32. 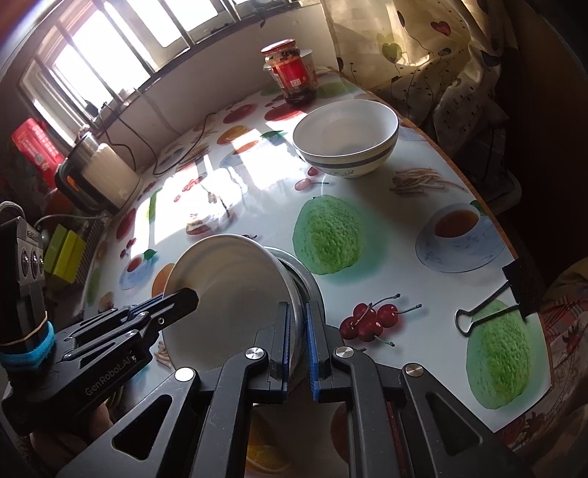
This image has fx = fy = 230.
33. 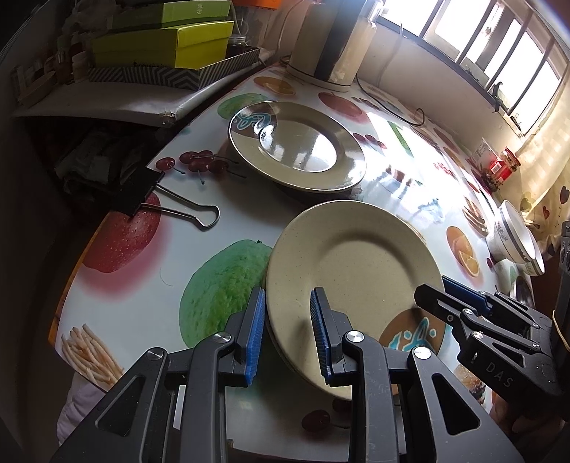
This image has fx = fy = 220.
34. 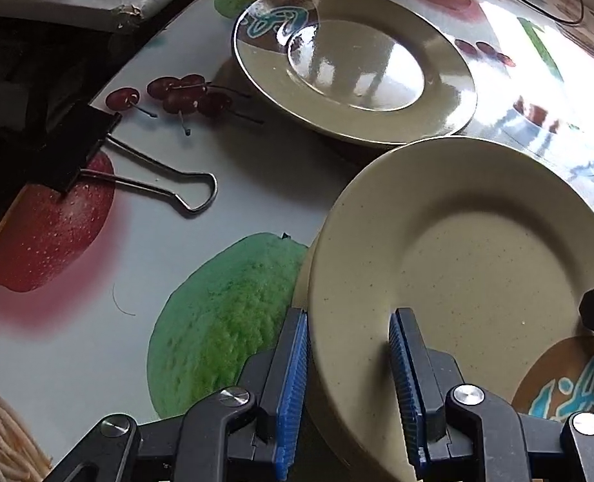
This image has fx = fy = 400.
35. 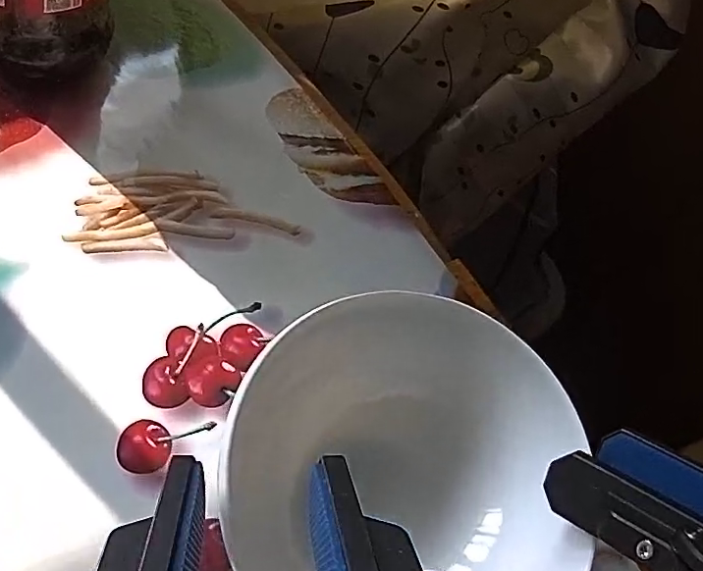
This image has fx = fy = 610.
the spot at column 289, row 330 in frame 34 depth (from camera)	11 cm.
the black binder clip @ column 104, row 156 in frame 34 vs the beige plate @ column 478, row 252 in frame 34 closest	The beige plate.
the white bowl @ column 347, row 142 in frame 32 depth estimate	24 cm.
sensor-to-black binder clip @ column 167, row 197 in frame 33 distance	16 cm.
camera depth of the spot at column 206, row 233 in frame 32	29 cm.
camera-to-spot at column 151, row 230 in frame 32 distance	36 cm.
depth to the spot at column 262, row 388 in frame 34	9 cm.
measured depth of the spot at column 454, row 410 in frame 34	7 cm.
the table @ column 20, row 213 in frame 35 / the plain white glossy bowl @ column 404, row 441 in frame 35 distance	16 cm.
